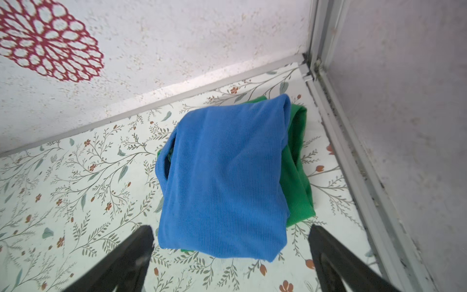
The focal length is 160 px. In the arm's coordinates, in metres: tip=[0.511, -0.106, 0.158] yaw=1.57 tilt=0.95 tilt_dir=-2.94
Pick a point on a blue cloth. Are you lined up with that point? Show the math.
Blue cloth: pixel (224, 216)
Spot straight below the gripper: (253, 231)
Gap right in the picture: about -0.029 m
Gap up in the picture: about 0.014 m
Picture right, in the arm's axes = (cos(yaw), sin(yaw)) = (cos(1.57), sin(1.57)) = (0.001, 1.000)
Picture up, in the arm's axes = (-sin(yaw), cos(yaw)) = (-1.000, 0.001)
Move = gap right * picture right + gap up * picture up = -0.029 * (0.001, 1.000) + 0.014 * (-1.000, 0.001) = (-0.014, -0.029) m
New position = tip + move = (0.511, -0.106) + (-0.014, -0.029) = (0.497, -0.135) m
Length of the move = sqrt((-0.014)^2 + (-0.029)^2) = 0.032 m
Lined up (within 0.02 m)? 0.032 >= 0.02, so no
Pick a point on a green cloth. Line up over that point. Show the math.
Green cloth: pixel (294, 181)
Spot straight below the gripper: (253, 231)
Gap right in the picture: about 0.050 m
Gap up in the picture: about 0.051 m
Picture right, in the arm's axes = (cos(yaw), sin(yaw)) = (cos(1.57), sin(1.57)) = (0.001, 1.000)
Picture up, in the arm's axes = (-sin(yaw), cos(yaw)) = (-1.000, 0.001)
Move = gap right * picture right + gap up * picture up = 0.050 * (0.001, 1.000) + 0.051 * (-1.000, 0.001) = (-0.051, 0.050) m
New position = tip + move = (0.511, -0.106) + (-0.051, 0.050) = (0.460, -0.056) m
Length of the move = sqrt((-0.051)^2 + 0.050^2) = 0.071 m
Lined up already (within 0.02 m)? 0.071 >= 0.02, so no
